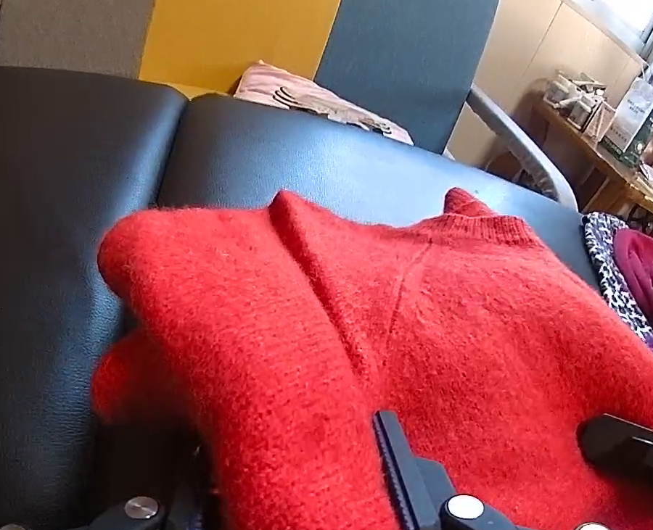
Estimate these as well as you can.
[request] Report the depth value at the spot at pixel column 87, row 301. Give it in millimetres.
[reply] 211
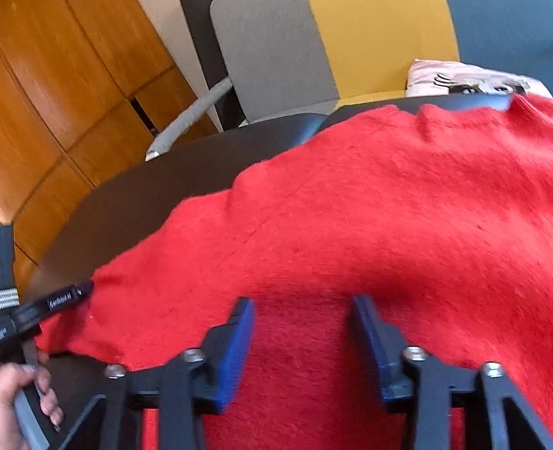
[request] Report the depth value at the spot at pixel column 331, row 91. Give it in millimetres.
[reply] 763
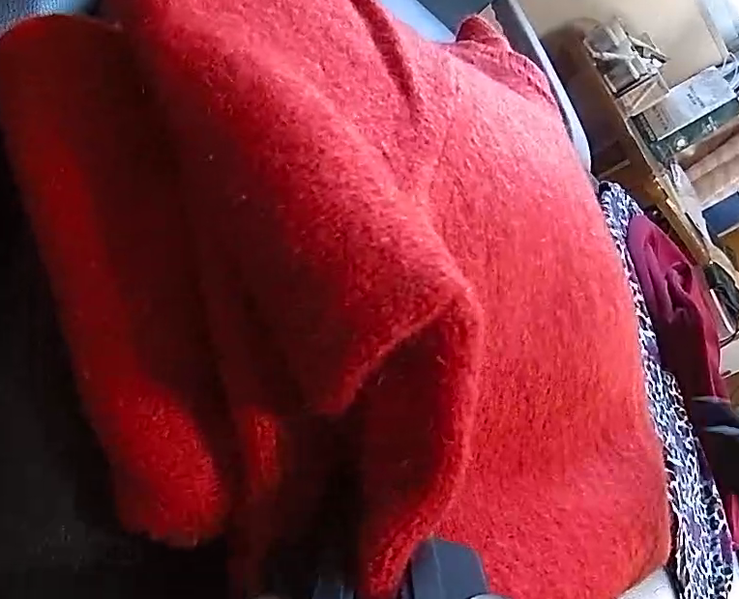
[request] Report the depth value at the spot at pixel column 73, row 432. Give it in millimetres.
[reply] 129
